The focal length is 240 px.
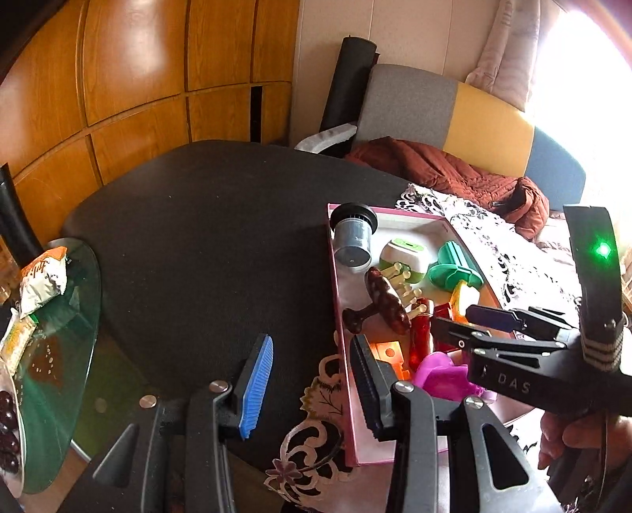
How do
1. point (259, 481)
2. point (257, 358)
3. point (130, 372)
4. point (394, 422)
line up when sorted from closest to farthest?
point (394, 422), point (257, 358), point (259, 481), point (130, 372)

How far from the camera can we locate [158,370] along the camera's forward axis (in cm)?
17.7

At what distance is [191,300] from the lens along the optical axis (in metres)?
0.232

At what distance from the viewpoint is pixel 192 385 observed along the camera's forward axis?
173mm

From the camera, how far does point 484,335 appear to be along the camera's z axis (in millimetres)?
126

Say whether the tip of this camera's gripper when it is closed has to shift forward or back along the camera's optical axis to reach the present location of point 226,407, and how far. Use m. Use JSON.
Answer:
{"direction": "back", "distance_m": 0.061}

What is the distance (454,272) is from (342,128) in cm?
84.7

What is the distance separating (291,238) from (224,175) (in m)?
0.249

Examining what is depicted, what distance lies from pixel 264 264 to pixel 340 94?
105.2 centimetres

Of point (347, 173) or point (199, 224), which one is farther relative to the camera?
point (347, 173)

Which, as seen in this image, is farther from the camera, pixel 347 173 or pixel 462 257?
pixel 347 173

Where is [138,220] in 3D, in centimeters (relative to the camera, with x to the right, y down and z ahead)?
(-28.8, -9.2, 32.6)

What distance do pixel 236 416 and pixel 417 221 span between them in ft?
1.131

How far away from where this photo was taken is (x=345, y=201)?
38.6 cm

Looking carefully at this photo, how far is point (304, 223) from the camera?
0.334 metres

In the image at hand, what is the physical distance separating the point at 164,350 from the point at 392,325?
206 millimetres

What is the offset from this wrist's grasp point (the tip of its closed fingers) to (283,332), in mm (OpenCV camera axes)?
(-25, 17, 85)

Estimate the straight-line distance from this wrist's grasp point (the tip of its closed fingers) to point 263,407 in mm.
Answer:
85

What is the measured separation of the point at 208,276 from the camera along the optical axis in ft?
0.838

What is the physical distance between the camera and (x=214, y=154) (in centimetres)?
52.8

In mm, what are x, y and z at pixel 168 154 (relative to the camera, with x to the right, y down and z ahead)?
(-404, -344, 543)

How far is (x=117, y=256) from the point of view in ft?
0.885

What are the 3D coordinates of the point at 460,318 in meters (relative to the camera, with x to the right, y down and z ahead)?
(0.144, 0.041, 0.199)

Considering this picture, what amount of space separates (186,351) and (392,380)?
18.5 centimetres

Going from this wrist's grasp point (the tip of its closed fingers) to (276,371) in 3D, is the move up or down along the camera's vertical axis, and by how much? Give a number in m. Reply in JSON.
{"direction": "down", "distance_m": 0.044}

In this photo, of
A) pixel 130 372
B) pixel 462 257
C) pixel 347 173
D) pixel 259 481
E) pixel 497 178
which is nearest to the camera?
pixel 259 481

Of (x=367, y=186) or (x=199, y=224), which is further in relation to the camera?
(x=367, y=186)
